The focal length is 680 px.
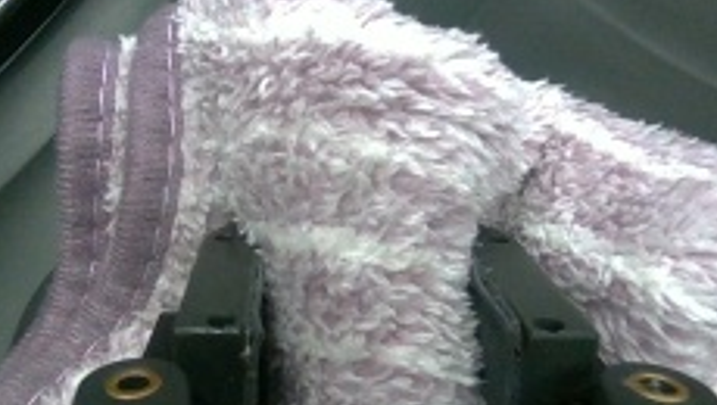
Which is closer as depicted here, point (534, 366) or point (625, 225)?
point (534, 366)

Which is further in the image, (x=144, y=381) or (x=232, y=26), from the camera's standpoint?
(x=232, y=26)

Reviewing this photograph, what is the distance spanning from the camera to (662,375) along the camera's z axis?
0.075 m

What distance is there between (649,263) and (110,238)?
0.085 m

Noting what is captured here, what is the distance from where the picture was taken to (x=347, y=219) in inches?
3.67

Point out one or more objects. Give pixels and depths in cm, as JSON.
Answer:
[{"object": "cloth", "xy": [375, 157], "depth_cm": 9.5}]

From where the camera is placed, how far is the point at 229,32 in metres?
0.113

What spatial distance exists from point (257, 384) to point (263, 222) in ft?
0.083

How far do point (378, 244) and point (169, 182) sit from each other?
0.042m

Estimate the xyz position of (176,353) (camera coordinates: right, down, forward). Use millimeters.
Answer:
(-21, 17, 74)

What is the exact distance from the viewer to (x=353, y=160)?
0.312 feet

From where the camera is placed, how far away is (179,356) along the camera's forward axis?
74mm

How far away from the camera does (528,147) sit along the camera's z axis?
112 mm

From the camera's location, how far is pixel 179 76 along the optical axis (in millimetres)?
117

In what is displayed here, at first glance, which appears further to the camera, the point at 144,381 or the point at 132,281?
the point at 132,281

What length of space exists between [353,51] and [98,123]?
0.049 m

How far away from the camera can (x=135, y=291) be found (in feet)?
0.370

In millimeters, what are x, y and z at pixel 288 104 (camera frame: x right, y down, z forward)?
(-10, -14, 100)
